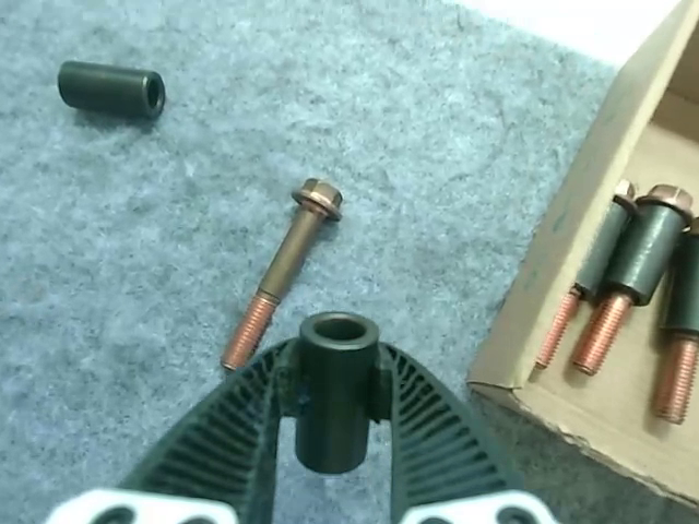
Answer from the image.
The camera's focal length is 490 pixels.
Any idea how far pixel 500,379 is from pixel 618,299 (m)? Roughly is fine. The distance is about 0.07 metres.
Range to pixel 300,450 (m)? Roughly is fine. Somewhere near 0.13 metres.
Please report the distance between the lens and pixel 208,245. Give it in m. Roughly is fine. 0.19 metres.
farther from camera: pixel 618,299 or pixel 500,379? Pixel 618,299 is more distant.
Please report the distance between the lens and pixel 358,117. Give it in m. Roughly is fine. Its depth is about 0.20 metres.
